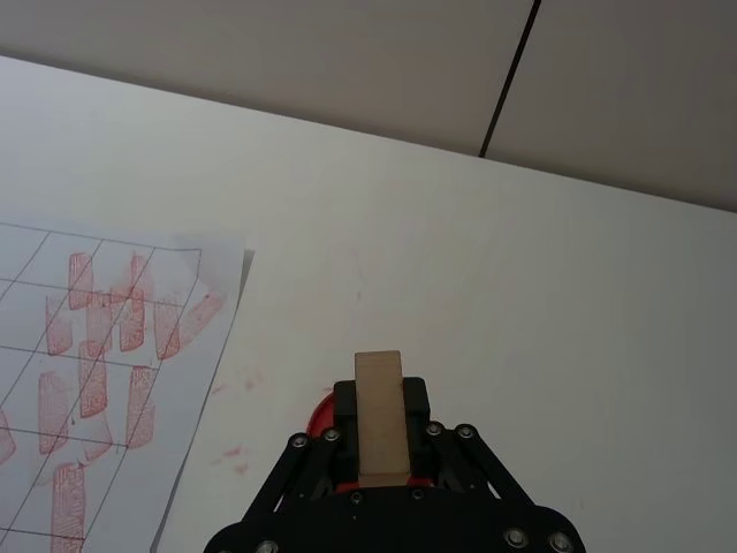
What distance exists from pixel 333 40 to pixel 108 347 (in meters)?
0.27

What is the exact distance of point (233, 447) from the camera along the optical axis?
217 millimetres

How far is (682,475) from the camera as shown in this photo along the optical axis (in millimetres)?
235

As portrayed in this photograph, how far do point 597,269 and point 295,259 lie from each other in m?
0.20

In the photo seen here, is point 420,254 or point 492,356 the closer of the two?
point 492,356

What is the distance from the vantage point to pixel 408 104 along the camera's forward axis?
0.37 meters

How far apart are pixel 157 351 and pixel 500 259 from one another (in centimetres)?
21.5

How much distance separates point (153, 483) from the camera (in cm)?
20.3

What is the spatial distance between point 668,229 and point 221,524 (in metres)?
0.35

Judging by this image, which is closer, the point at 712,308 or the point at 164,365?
the point at 164,365

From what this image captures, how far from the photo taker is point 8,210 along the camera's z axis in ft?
0.91

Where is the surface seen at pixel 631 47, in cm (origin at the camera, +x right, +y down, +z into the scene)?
(18.2, -16.0, 31.2)

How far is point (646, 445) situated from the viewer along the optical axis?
242mm

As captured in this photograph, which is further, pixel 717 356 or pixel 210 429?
pixel 717 356

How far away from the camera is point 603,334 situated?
0.28m

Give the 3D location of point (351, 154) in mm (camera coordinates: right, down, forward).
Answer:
(-14, -92, 344)

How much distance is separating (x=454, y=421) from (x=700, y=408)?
0.15 meters

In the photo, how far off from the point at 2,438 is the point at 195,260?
4.91 inches

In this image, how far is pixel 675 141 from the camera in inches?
13.97

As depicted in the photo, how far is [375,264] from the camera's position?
288 mm

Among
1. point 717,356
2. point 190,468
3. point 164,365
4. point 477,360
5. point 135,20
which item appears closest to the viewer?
point 190,468

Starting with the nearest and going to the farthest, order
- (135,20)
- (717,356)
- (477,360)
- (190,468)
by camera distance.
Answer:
(190,468) → (477,360) → (717,356) → (135,20)

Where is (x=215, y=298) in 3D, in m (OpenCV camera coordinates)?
(-0.089, 0.013, 0.261)
